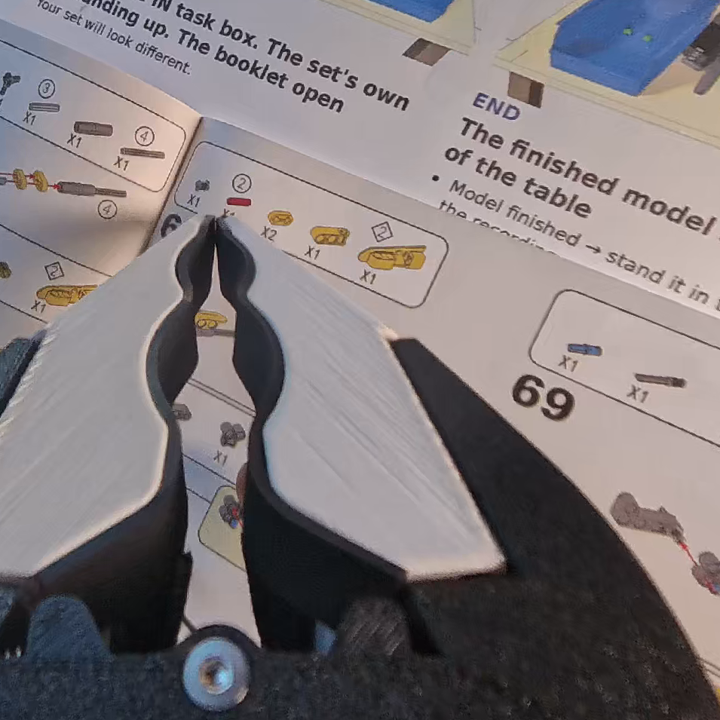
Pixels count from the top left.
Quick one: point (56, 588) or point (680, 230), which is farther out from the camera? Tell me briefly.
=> The farther one is point (680, 230).
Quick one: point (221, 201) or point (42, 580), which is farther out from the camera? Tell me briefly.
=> The farther one is point (221, 201).
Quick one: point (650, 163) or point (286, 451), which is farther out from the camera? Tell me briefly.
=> The farther one is point (650, 163).
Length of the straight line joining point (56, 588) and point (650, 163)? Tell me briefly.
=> Estimated: 0.143 m.
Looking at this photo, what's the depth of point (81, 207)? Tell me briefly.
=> Approximately 0.143 m.
